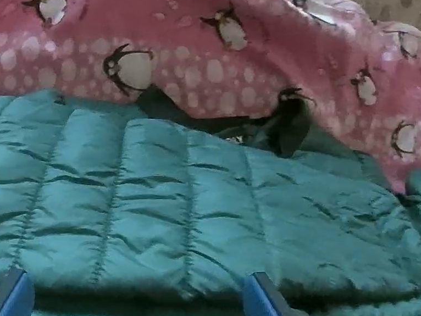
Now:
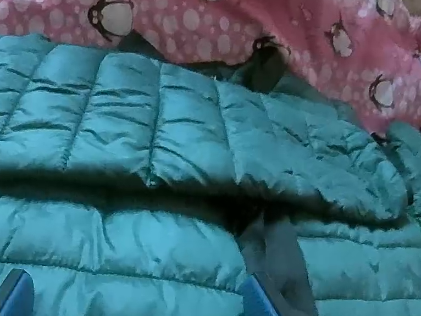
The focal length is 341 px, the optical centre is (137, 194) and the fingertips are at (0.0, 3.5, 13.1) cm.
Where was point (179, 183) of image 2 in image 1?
[216, 294]
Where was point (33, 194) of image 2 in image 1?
[62, 307]
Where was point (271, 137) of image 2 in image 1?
[304, 222]
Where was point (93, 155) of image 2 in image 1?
[127, 269]
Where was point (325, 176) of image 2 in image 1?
[354, 258]
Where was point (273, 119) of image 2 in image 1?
[304, 194]
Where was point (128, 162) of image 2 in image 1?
[164, 276]
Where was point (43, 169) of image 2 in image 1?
[73, 286]
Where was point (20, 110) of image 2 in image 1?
[40, 209]
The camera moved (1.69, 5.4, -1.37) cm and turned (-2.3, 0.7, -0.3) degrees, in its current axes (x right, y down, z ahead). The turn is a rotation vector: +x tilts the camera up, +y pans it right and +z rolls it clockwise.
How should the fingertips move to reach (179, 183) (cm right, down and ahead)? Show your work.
Match in image 1: (216, 294)
Lens distortion: small
Without the rotation = (216, 294) rotated by (2.3, -0.7, 0.3) degrees = (210, 279)
Disparity in y = 279 - 183 = 96 px
Pixels from centre = 279 - 194 = 85 px
Depth = (focal length * move down - pixels from centre * move ahead) / disparity = (341 * 5.4 - 85 * (-1.37)) / 96 = (1841.4 - (-116.45)) / 96 = 1957.85 / 96 = 20.4 cm
Right of the camera = (x - centre x) * depth / focal length = (179 - 137) * 20.4 / 341 = 2.5 cm
Down from the camera = (y - centre y) * depth / focal length = (183 - 194) * 20.4 / 341 = -0.7 cm
From the fingertips = (right, down, depth) - fingertips = (2.5, -0.7, 20.4) - (0.0, 3.5, 13.1) = (2.5, -4.2, 7.3) cm
If I closed now, would that point be between the fingertips? no
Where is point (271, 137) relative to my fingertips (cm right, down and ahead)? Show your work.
Match in image 1: (304, 222)
Lens distortion: too large to triangulate
Depth by eye: about 23.9 cm
Right of the camera: about 10.0 cm
Down from the camera: about -4.3 cm
From the fingertips = (right, down, depth) - fingertips = (10.0, -4.3, 23.9) - (0.0, 3.5, 13.1) = (10.0, -7.8, 10.8) cm
If I closed now, would that point be between the fingertips? no
